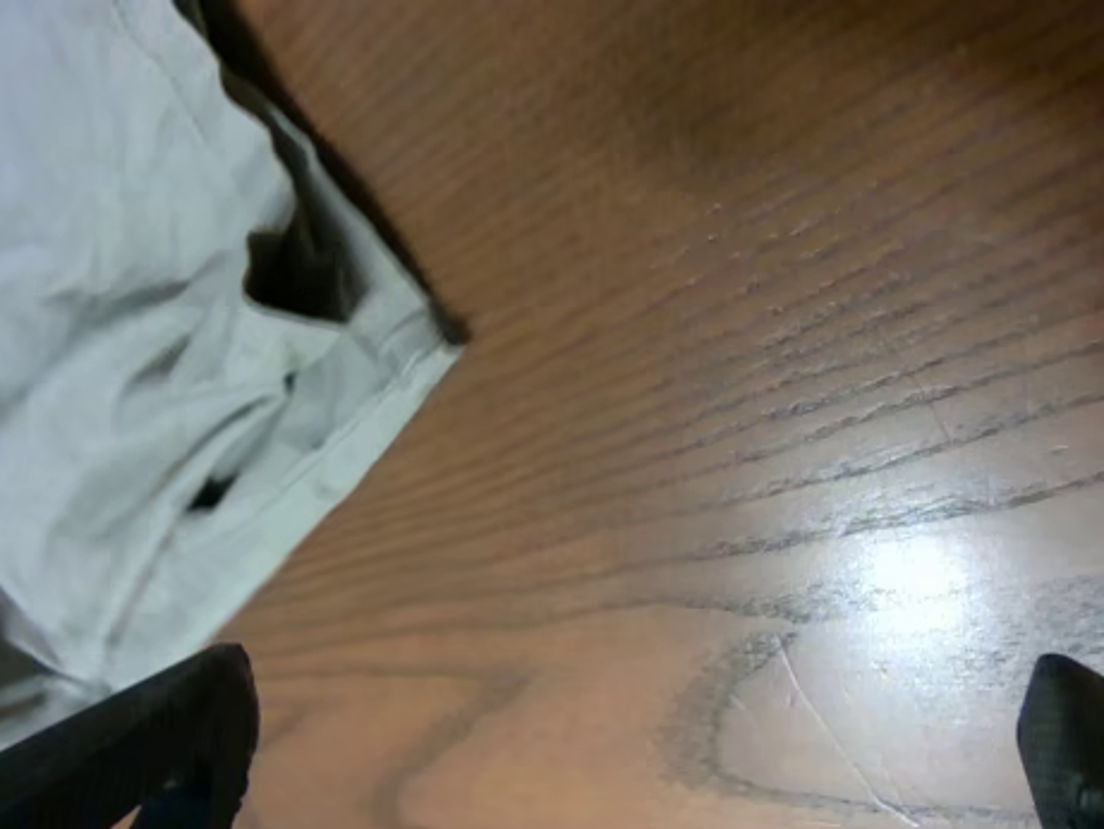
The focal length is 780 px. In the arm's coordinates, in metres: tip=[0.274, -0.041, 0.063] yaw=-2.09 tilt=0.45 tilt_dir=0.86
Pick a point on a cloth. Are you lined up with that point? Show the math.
Cloth: at (137, 420)
Going straight down, the gripper lands at: (802, 484)
Error right in the picture ≈ -0.225 m
Error up in the picture ≈ -0.021 m (measured parallel to the ground, though from here the point appears above the landing spot)
Picture right, in the arm's axes = (cos(yaw), sin(yaw)) = (cos(-2.09), sin(-2.09)) = (-0.496, -0.868)
Picture up, in the arm's axes = (-sin(yaw), cos(yaw)) = (0.868, -0.496)
Move = error right × picture right + error up × picture up = -0.225 × (-0.496, -0.868) + (-0.021) × (0.868, -0.496) = (0.093, 0.206) m
Target = tip + move = (0.274, -0.041) + (0.093, 0.206) = (0.367, 0.165) m
Length of the move = √(0.093² + 0.206²) = 0.226 m
Lined up (within 0.02 m)? 0.226 ≥ 0.02, so no
